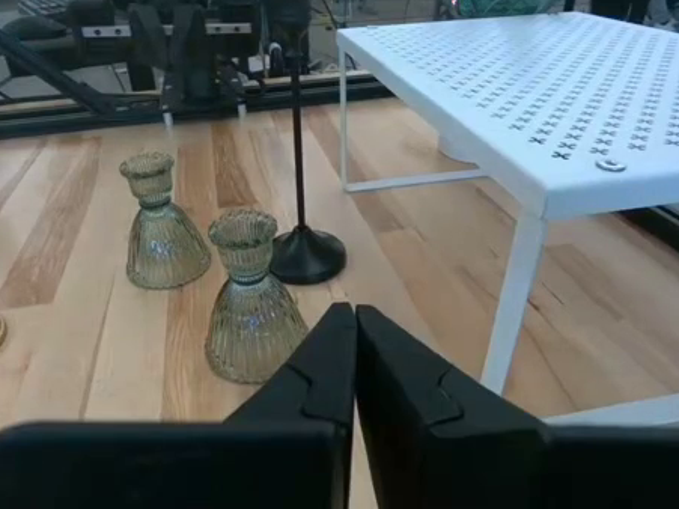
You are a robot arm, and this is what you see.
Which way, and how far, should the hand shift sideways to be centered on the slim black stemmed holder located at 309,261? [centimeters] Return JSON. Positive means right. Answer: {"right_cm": -1.0}
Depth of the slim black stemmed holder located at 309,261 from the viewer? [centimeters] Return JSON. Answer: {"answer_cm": 38.1}
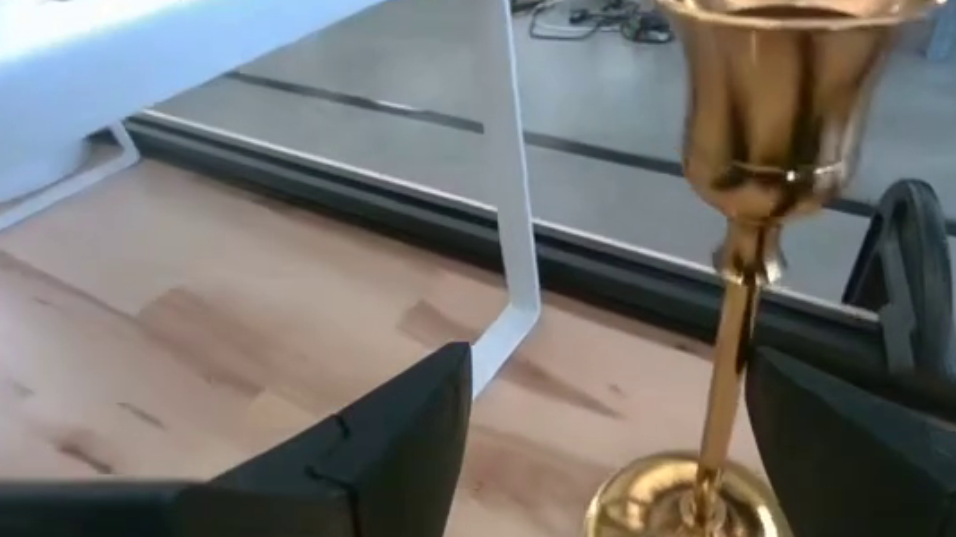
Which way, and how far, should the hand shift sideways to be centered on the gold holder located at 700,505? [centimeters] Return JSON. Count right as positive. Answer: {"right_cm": 2.7}
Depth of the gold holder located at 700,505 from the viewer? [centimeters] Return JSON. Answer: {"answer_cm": 14.9}
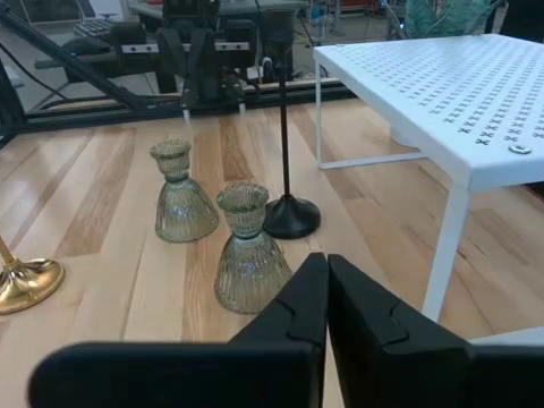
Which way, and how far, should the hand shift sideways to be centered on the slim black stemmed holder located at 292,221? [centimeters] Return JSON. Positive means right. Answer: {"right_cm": -1.0}
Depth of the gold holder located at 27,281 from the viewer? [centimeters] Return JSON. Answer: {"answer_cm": 32.3}
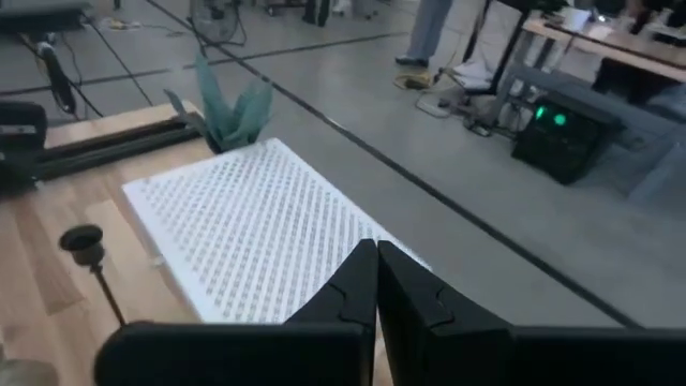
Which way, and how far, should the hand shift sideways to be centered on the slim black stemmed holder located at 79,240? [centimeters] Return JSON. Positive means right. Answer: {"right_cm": -24.4}
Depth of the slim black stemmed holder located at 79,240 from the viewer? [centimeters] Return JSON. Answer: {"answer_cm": 30.5}
